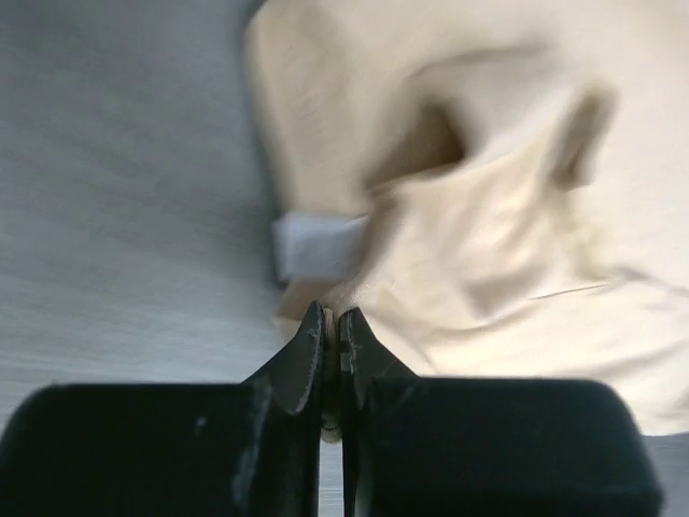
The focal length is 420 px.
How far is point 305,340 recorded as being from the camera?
10.6 cm

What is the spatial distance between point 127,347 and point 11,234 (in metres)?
0.056

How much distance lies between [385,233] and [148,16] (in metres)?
0.120

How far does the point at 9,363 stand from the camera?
0.149 metres

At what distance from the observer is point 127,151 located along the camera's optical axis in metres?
0.145

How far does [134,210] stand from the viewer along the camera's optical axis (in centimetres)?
15.2

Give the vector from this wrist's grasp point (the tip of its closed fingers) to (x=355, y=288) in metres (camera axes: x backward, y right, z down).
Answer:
(-0.040, 0.008, -0.006)

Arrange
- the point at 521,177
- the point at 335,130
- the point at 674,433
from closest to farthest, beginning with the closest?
the point at 335,130
the point at 521,177
the point at 674,433

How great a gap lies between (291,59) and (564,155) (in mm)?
164

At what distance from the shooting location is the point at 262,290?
183mm

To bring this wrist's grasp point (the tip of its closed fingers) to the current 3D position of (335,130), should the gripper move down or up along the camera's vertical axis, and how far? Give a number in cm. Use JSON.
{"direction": "up", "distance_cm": 7.2}

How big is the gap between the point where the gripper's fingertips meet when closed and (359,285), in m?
0.042

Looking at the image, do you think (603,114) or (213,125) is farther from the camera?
(603,114)

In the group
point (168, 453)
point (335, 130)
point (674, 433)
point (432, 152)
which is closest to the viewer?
point (168, 453)

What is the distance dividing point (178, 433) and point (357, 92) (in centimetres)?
16.7

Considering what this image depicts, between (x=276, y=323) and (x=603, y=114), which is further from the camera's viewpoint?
(x=603, y=114)

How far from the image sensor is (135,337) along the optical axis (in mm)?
165

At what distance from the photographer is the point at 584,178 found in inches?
9.71

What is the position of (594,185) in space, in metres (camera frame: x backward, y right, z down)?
(-0.257, 0.153, -0.046)

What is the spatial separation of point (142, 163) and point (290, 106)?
0.059m

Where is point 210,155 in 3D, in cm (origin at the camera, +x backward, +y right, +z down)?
(-15.8, -5.1, -3.9)

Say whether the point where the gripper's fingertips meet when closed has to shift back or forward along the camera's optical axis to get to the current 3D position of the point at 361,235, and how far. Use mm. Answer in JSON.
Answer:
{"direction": "forward", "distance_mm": 44}

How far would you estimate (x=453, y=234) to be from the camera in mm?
214

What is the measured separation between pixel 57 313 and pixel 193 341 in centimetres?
5.0

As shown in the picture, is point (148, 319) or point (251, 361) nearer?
point (148, 319)

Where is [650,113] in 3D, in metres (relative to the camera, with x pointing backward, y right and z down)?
(-0.262, 0.192, -0.092)

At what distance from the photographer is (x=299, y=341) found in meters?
0.107
